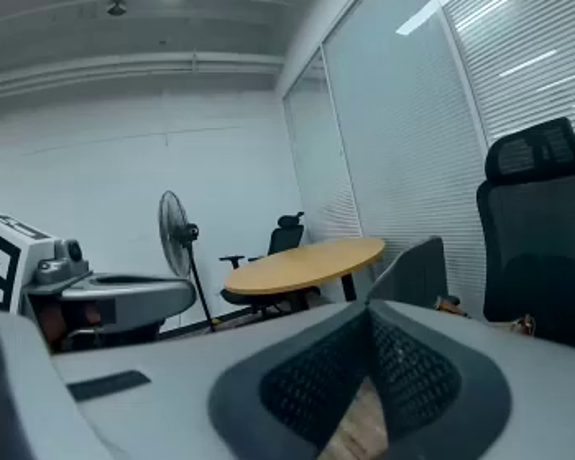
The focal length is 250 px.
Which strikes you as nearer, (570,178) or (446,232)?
(570,178)

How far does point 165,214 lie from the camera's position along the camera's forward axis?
2263 millimetres

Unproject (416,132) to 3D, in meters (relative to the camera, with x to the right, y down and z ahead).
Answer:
(0.650, -0.495, 1.086)

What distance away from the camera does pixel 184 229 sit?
2.34 metres

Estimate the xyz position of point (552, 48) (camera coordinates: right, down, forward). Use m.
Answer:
(0.854, -0.580, 0.365)

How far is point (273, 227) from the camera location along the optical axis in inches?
111.64

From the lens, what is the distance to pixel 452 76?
78.7cm

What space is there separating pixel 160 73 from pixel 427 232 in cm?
288.8

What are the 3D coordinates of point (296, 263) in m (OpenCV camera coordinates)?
(0.051, 0.205, 1.561)

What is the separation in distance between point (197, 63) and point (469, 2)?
2525 mm

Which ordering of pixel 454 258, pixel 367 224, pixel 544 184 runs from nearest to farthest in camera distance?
pixel 544 184
pixel 454 258
pixel 367 224

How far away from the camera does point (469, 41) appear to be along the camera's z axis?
647 mm

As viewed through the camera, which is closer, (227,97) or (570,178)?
(570,178)

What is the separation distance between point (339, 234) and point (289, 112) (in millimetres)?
1456

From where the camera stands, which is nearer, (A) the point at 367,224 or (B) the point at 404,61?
(B) the point at 404,61

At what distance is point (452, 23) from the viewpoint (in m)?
0.68

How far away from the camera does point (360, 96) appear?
4.647 feet

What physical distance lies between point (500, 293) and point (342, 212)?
1.43 meters

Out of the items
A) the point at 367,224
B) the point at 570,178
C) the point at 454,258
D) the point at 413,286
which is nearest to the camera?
the point at 570,178

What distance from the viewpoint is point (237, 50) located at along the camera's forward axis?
8.135 feet

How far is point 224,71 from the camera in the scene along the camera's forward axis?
2396 mm

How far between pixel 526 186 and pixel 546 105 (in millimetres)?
317

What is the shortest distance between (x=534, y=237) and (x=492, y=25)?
85.3cm
